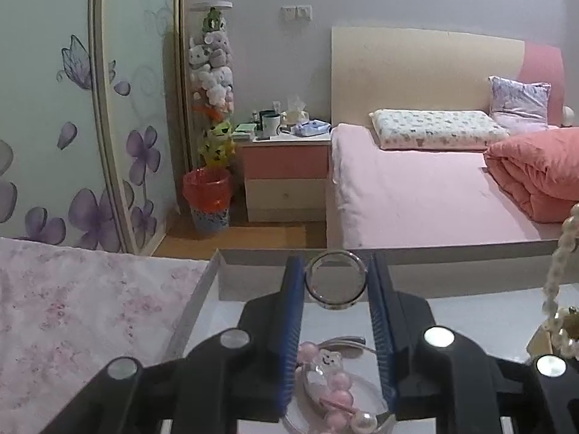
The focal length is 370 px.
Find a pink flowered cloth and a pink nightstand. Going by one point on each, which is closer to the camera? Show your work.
Pink flowered cloth: at (76, 308), depth ≈ 23.5 cm
Pink nightstand: at (285, 168), depth ≈ 184.5 cm
Depths: 23.5 < 184.5
Answer: pink flowered cloth
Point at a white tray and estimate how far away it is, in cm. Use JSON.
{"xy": [484, 291], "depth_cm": 27.3}
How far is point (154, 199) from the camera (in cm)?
168.7
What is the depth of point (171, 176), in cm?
191.4
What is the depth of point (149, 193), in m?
1.63
